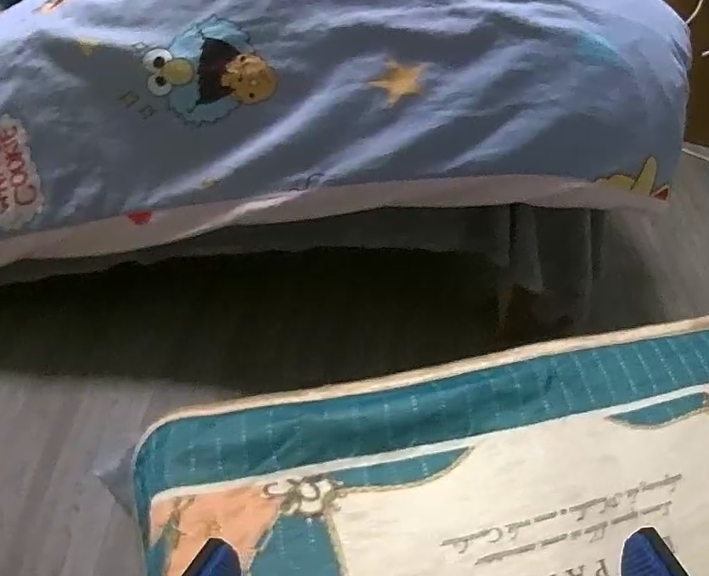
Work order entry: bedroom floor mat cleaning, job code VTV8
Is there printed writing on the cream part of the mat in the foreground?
Yes, there is.
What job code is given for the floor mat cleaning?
VTV8
Checking: how far is pixel (216, 82) from my camera right now? Give it in cm.
50.8 centimeters or so.
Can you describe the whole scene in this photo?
A bed with a cartoon-print cover stands on a pale wood-look floor, with a dark shadowed space beneath it. In front of it lies a teal and cream mat with printed lettering. Two blue-and-black gripper tips show at the bottom edge.
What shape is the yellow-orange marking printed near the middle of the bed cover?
It is a star.
What distance separates pixel (505, 291) from the camera? Give it in cm.
It's about 67.6 centimeters away.
Say the depth of the blue cartoon duvet at (230, 68). Give it in cm.
The camera is 49.9 centimeters from the blue cartoon duvet at (230, 68).
